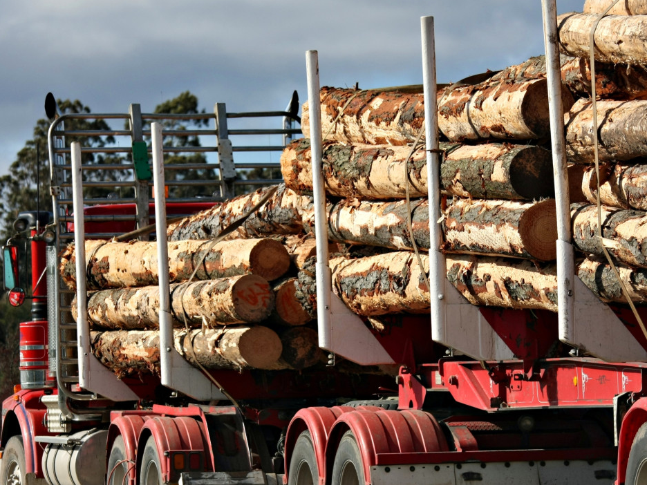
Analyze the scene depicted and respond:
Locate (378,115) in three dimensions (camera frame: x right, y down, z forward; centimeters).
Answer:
(37, -85, 2052)

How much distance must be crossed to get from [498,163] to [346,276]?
419 centimetres

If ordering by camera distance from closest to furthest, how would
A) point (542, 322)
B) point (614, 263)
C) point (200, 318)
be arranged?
point (614, 263) < point (542, 322) < point (200, 318)

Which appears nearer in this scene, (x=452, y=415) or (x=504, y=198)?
(x=504, y=198)

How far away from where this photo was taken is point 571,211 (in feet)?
52.6

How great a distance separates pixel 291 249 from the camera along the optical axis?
23.8 m

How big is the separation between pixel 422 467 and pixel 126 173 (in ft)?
53.4

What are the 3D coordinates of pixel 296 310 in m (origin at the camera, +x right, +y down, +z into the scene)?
(-0.20, 0.52, 23.28)

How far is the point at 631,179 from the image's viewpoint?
591 inches

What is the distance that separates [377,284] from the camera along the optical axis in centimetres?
2008

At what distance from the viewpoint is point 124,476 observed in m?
27.0

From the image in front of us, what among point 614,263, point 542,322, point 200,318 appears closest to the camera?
point 614,263

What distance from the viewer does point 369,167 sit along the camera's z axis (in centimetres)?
2006

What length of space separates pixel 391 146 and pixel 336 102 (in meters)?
1.42

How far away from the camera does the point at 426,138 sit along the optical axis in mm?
17910

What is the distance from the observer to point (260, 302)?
23.0 meters

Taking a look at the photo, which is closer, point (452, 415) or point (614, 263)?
point (614, 263)

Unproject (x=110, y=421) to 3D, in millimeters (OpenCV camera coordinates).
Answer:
(-1963, 1650, 28162)

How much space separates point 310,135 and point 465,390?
222cm

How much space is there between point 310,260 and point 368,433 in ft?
12.8

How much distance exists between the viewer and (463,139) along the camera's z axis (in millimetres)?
18270

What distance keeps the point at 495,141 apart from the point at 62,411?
43.2 feet
